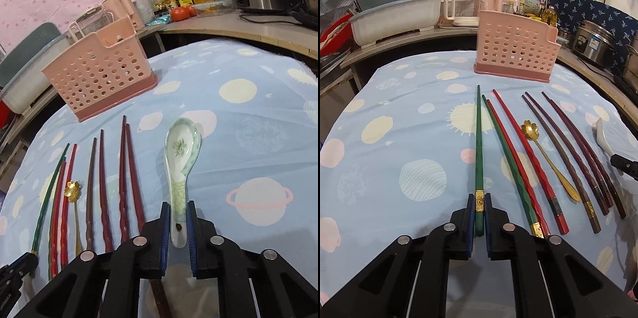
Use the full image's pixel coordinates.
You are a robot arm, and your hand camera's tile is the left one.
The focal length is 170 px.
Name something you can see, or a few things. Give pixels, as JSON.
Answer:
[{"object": "tomato", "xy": [180, 12]}]

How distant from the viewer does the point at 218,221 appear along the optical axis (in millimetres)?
116

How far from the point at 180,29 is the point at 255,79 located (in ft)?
1.492

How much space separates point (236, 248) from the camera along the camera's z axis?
0.209 feet

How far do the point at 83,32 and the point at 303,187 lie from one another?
2.935ft

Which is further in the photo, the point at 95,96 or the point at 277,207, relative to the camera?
the point at 95,96

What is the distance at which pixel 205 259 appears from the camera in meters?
0.064

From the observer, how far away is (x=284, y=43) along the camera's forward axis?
0.210 metres

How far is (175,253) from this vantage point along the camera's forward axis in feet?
0.371

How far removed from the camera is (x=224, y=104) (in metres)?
0.191

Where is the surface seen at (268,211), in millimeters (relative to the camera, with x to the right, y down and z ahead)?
(79, 38, 104)

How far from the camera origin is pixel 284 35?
0.223 m

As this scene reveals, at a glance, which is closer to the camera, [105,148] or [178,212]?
[178,212]

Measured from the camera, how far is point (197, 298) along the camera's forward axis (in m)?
0.086

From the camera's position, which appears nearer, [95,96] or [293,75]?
[293,75]

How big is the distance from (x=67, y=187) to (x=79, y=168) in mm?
37

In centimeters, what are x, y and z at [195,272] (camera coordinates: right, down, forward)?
(1.4, 4.7, 6.0)

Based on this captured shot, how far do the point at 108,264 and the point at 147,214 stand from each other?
80 millimetres
